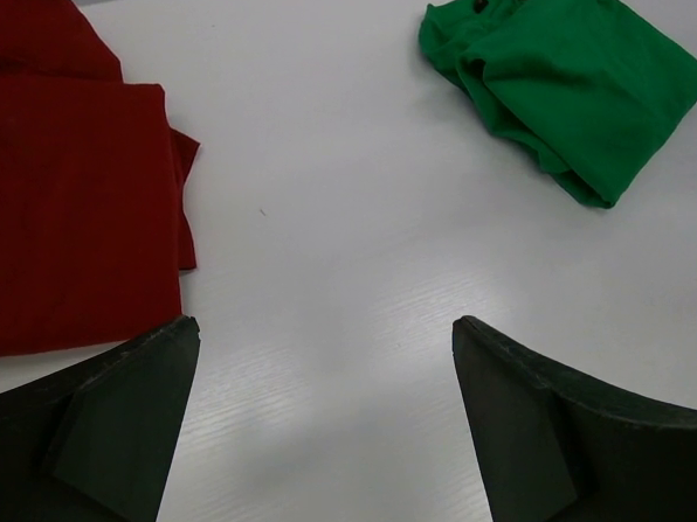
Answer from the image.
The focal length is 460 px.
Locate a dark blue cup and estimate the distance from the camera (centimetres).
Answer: not visible
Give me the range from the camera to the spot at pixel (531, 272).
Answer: ~38 cm
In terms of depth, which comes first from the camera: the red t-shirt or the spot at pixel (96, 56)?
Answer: the red t-shirt
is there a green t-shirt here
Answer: yes
